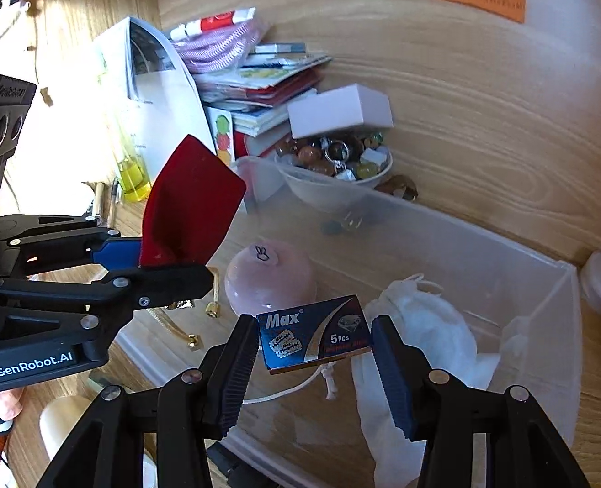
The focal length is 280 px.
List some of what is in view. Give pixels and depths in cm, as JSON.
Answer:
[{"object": "small blue razor-blade box", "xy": [314, 333], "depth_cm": 11.5}, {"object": "pink ball", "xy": [271, 279], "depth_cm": 16.6}, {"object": "white drawstring bag", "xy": [413, 329], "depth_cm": 12.2}]

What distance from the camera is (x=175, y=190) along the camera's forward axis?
11.7 cm

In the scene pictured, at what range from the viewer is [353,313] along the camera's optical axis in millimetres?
120

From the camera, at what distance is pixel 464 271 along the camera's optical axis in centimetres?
16.2

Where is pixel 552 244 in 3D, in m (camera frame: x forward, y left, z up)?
(0.210, -0.267, 0.003)

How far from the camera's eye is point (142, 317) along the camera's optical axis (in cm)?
19.8

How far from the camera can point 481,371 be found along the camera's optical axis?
0.13 metres

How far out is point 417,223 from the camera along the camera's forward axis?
0.534 feet

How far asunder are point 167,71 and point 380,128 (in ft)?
0.65

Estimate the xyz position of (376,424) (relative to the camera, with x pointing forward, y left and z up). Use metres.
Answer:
(0.105, -0.034, -0.082)

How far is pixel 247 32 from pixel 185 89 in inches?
3.01

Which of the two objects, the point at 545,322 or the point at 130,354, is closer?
the point at 545,322

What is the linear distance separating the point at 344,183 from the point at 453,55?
158 mm

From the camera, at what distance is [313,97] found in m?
0.21

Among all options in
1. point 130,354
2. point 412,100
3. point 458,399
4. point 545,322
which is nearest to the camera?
point 458,399

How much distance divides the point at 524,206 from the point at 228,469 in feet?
1.05

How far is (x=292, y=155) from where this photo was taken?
0.24m

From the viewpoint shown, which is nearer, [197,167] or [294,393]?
[197,167]
